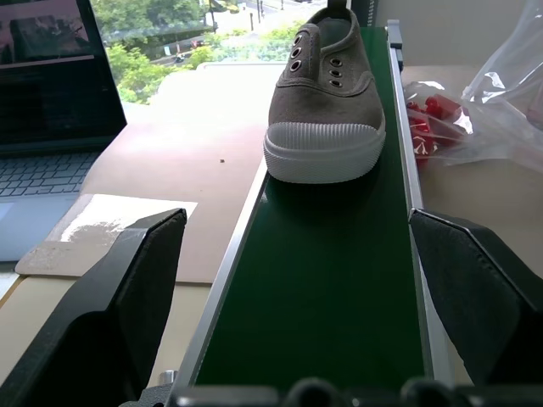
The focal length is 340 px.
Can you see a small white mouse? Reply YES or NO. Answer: NO.
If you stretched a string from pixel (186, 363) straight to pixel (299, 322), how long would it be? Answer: Somewhere around 41 millimetres.
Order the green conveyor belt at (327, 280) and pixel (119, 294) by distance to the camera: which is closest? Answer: I'd say pixel (119, 294).
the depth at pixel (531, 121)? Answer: Looks like 314 millimetres.
